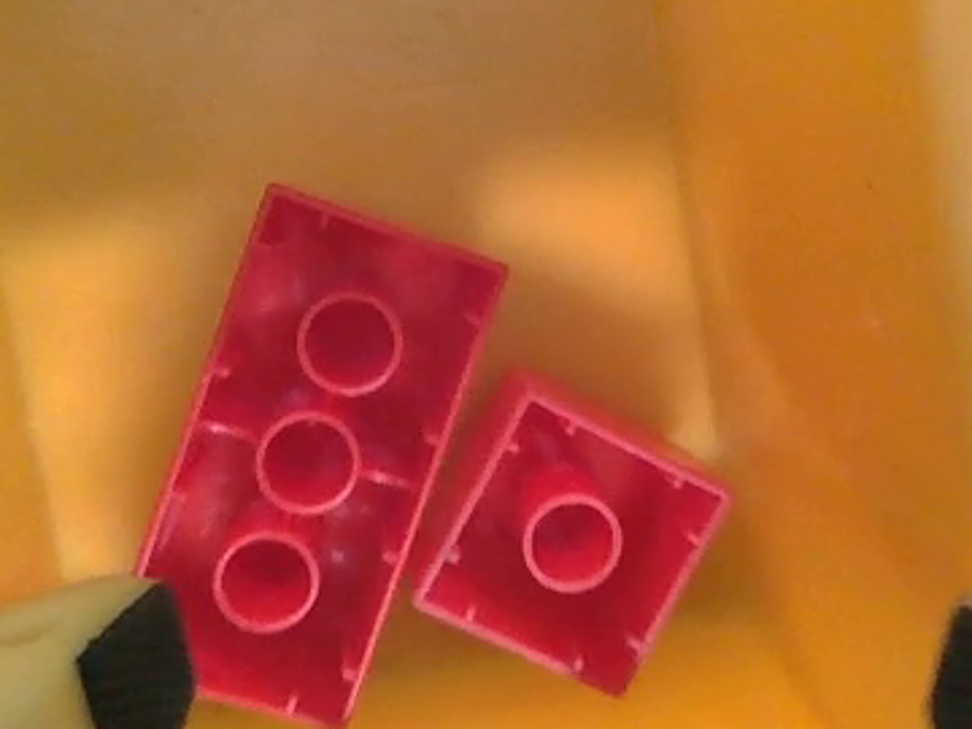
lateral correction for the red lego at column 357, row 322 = left
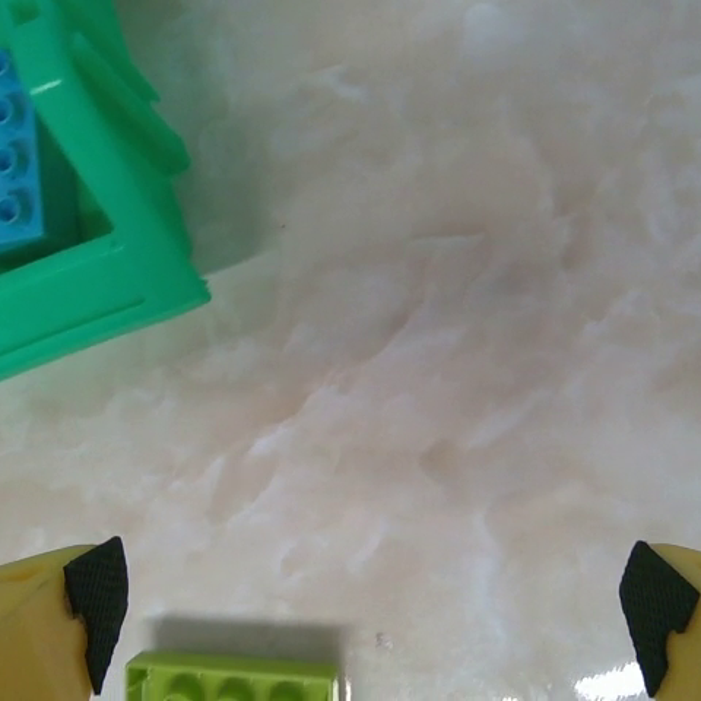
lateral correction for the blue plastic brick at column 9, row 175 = left
